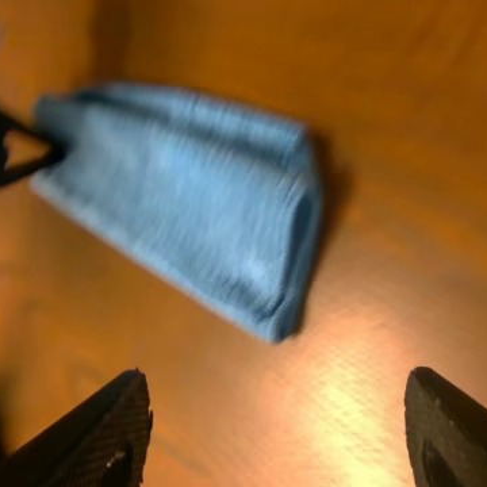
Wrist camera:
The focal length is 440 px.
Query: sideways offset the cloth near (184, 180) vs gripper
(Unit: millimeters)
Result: left 58 millimeters
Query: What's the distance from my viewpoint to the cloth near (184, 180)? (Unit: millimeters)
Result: around 287 millimeters
